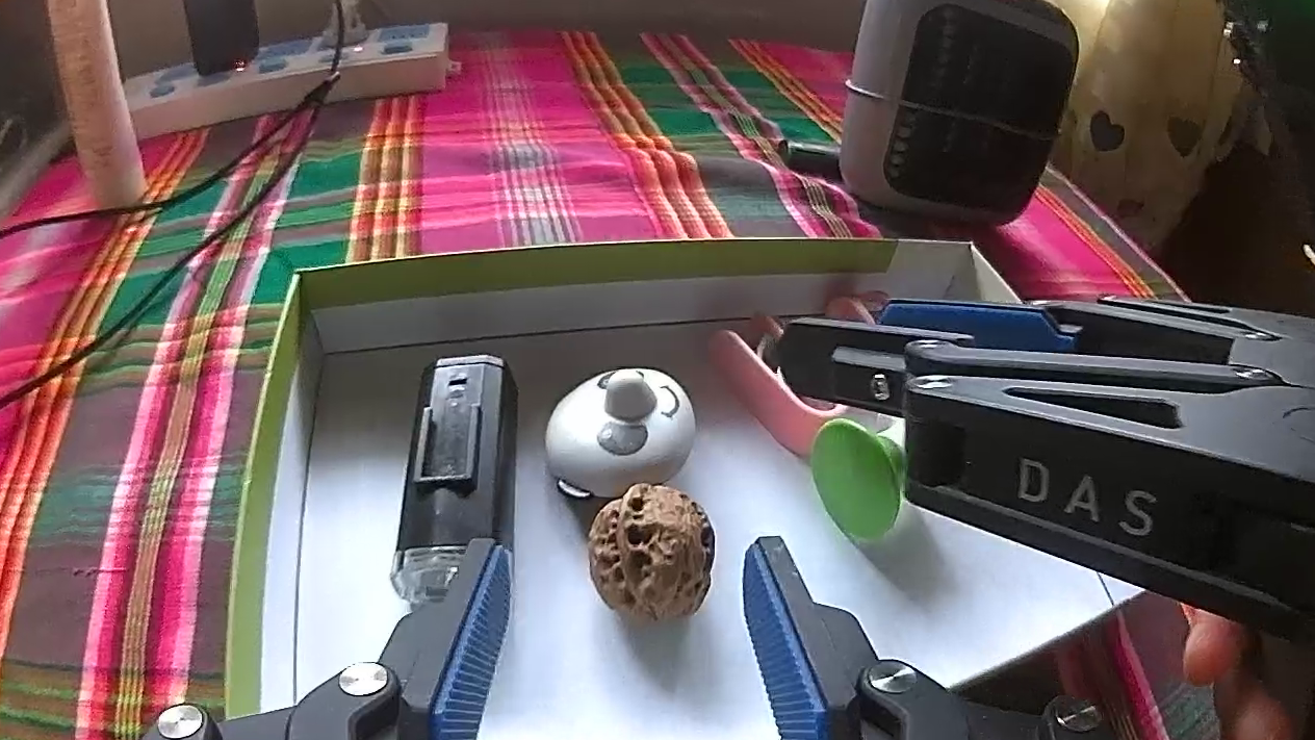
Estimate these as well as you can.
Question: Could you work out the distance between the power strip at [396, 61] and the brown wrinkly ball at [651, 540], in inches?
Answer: 13.0

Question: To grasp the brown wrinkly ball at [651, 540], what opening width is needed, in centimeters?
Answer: 2.7

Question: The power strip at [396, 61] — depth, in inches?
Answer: 13.0

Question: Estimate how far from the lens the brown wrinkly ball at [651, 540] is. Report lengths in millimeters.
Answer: 135

